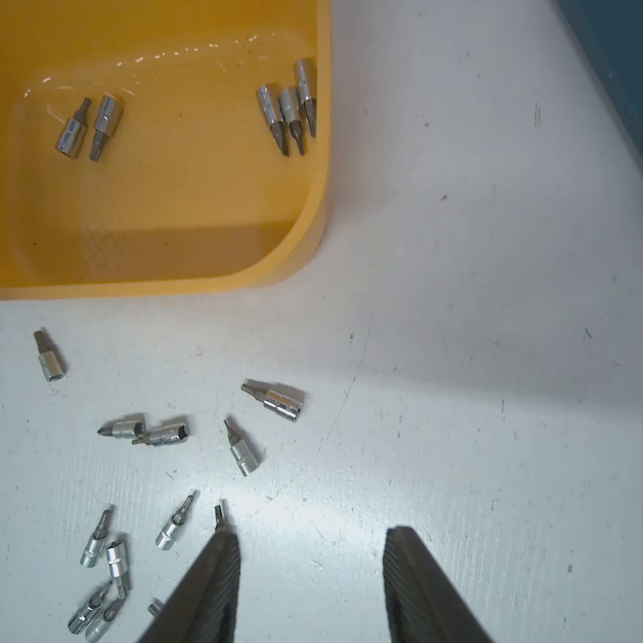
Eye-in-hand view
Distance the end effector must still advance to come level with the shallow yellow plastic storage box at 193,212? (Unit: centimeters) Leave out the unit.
16.6
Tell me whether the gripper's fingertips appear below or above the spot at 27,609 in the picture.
above
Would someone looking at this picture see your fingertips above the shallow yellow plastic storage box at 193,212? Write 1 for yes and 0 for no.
0
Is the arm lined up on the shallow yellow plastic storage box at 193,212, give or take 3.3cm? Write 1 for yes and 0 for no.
0
